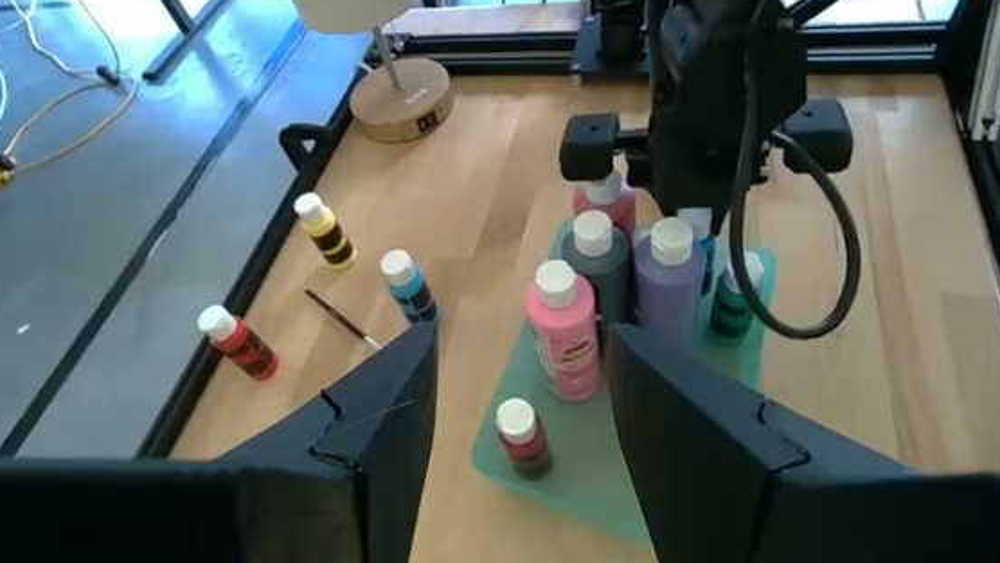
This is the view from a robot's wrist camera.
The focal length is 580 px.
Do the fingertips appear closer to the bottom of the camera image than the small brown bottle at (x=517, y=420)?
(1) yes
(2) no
2
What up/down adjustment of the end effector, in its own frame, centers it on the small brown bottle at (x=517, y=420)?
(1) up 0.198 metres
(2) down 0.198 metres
2
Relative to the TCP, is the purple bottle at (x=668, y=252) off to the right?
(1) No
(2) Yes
2
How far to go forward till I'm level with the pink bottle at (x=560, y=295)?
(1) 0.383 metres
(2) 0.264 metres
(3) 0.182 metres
2
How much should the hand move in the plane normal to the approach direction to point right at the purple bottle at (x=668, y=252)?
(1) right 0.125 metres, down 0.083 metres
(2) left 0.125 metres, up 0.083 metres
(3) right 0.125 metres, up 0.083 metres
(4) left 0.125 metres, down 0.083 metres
1
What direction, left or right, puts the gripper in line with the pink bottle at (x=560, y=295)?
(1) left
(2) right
2
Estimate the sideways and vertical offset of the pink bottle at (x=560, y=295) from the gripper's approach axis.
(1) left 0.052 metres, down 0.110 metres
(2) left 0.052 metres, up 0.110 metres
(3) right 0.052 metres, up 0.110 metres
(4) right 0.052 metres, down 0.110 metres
4
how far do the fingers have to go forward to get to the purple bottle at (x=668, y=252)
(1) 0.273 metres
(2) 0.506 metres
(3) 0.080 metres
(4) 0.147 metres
1
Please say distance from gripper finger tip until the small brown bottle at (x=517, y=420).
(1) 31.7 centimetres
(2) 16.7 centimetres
1
